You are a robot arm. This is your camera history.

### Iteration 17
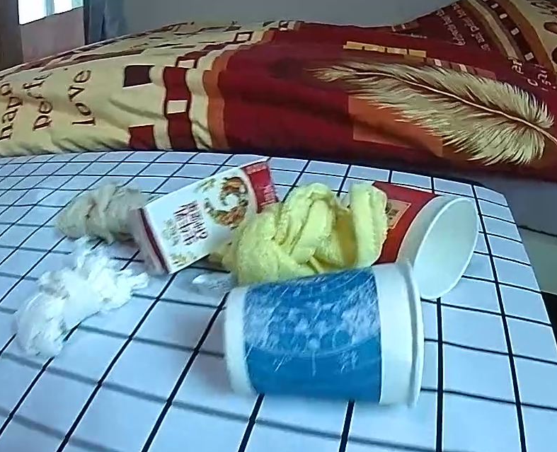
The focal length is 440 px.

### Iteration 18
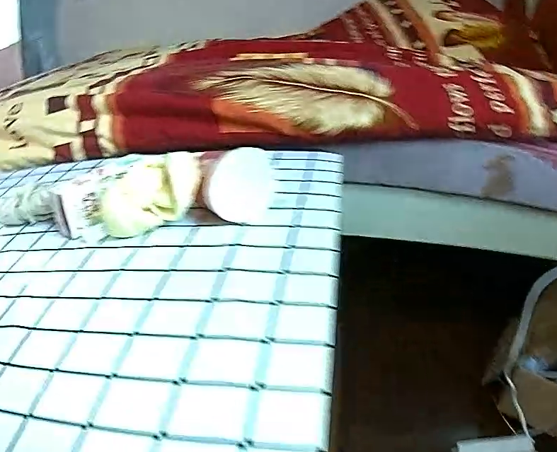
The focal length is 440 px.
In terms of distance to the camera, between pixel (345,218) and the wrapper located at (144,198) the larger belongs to pixel (345,218).
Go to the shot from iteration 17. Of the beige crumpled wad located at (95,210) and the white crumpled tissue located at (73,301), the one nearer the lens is the white crumpled tissue.
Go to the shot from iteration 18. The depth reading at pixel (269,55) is 97.3 centimetres.
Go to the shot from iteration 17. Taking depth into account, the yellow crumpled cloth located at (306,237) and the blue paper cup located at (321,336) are 8.8 centimetres apart.
